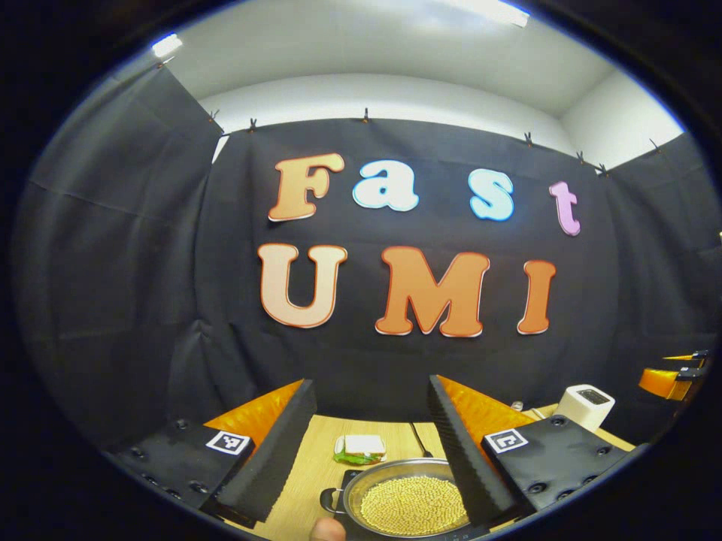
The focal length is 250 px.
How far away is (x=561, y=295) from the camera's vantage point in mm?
600

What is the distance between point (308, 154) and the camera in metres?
0.825

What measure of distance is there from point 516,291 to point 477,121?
2.769 feet

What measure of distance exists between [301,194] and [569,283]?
1031 mm

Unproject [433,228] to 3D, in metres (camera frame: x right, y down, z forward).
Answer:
(0.227, -0.151, 0.718)

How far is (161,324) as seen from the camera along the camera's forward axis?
1.834ft

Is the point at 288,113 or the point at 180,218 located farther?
the point at 288,113

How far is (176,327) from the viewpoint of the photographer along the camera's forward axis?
2.029ft

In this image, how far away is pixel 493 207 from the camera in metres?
0.698

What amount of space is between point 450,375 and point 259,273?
2.542 feet

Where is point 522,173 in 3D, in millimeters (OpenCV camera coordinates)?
(600, -412, 679)

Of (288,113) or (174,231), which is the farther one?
(288,113)

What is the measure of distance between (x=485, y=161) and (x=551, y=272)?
0.505m

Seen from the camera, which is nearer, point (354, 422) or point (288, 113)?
point (354, 422)

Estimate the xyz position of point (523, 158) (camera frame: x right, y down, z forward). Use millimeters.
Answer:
(633, -498, 680)

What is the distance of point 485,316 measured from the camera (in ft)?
2.174

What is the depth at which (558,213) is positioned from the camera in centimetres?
64.9

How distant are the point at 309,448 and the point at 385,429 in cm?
27.0

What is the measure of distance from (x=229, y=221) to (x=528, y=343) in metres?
1.212

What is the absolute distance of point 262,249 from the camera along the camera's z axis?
2.653 ft

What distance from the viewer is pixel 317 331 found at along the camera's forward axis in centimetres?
76.2
